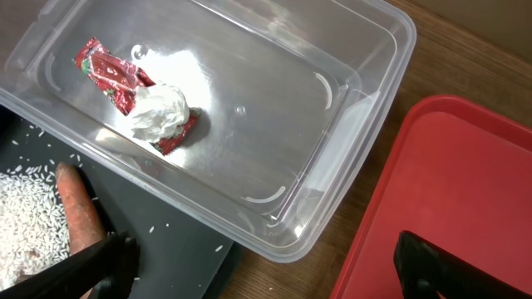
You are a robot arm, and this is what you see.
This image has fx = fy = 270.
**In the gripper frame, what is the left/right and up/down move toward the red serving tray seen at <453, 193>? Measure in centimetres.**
Go 19 cm right and 9 cm down.

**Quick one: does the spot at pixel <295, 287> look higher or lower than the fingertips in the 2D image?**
In the 2D image, the spot at pixel <295, 287> appears lower than the fingertips.

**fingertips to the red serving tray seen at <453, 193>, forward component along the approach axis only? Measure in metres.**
About 0.15 m along the axis.

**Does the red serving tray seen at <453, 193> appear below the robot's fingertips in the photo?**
No.

